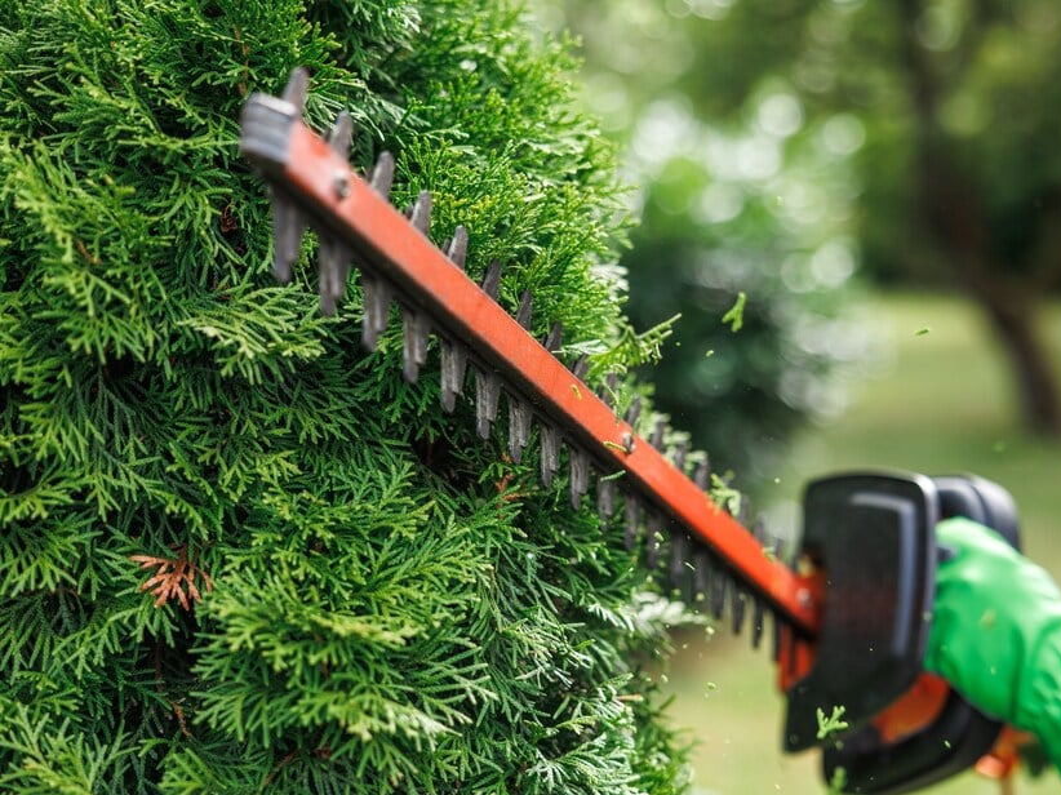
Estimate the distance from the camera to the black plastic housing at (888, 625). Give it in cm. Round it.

121cm

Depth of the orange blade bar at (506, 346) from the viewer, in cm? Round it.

95cm

